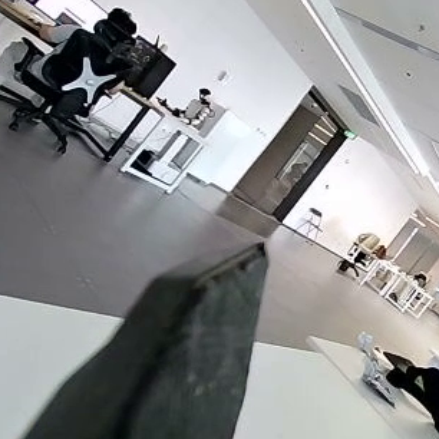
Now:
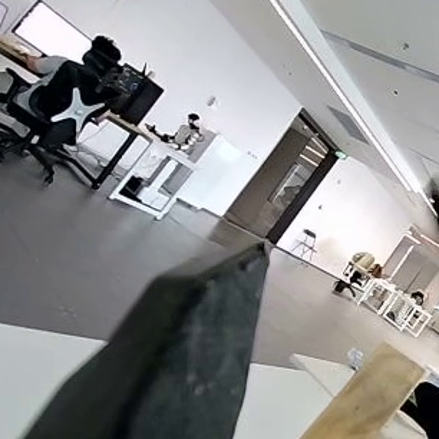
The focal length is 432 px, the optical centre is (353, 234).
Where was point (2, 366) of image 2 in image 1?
[61, 345]
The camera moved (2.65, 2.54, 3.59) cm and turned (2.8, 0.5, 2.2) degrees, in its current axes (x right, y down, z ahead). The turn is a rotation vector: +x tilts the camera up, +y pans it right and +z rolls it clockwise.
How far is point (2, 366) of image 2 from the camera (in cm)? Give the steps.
Match in image 1: (61, 345)
Lens distortion: small
Corrected for the turn = (61, 345) rotated by (-2.8, -0.5, -2.2) degrees = (56, 380)
Parallax in x = 56 - 2 = 54 px
Pixels from centre = 56 - 353 = -297 px
Depth = (focal length · move right - pixels from centre · move ahead) / parallax = (432 · 2.65 - (-297) · 3.59) / 54 = (1144.8 - (-1066.23)) / 54 = 2211.03 / 54 = 40.9 cm
